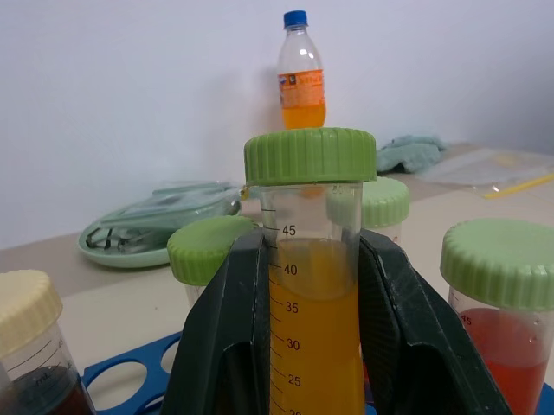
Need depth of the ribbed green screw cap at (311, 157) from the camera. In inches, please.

3.0 inches

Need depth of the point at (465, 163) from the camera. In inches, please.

22.2 inches

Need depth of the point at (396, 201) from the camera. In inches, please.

5.3 inches

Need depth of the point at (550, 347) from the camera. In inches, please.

3.8 inches

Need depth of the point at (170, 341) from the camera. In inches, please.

7.0 inches

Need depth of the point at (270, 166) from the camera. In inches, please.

3.1 inches

